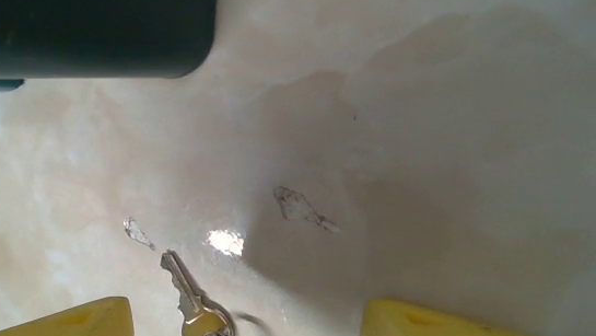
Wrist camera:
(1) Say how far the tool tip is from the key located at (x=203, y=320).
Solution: 1.0 in
